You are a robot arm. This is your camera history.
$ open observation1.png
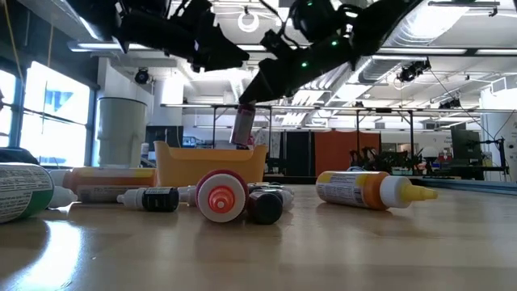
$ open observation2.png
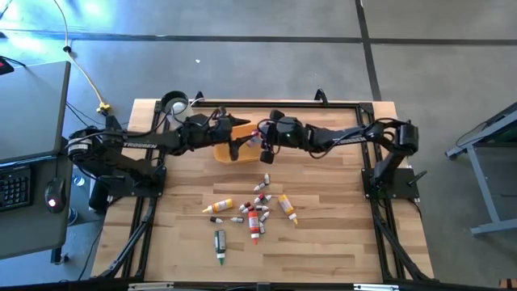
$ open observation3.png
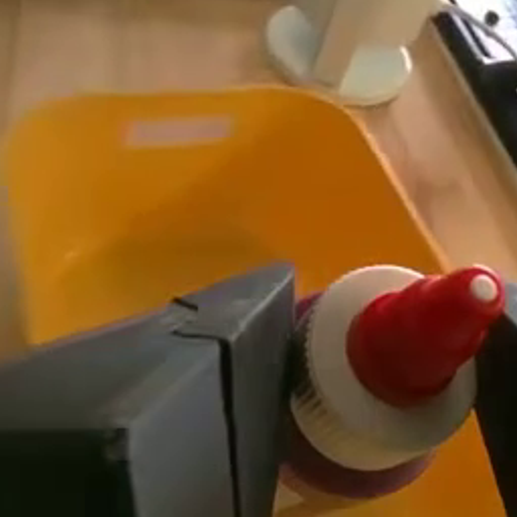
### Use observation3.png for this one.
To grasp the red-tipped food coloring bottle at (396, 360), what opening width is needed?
about 25 millimetres

